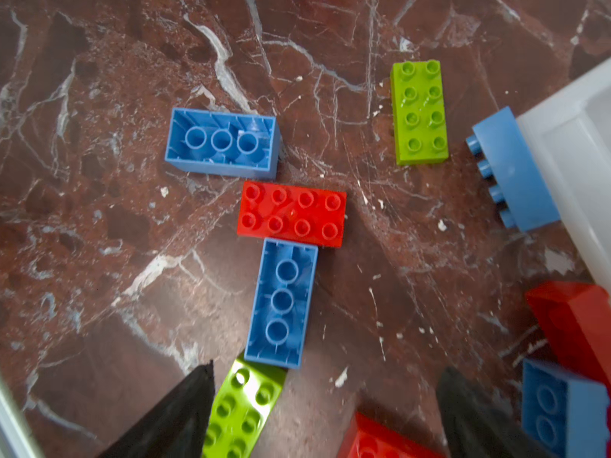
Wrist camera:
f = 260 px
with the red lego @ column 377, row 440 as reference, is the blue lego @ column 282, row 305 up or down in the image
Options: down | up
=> up
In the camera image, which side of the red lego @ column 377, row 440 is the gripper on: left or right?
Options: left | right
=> left
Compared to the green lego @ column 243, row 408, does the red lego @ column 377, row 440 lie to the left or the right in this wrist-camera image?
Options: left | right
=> right
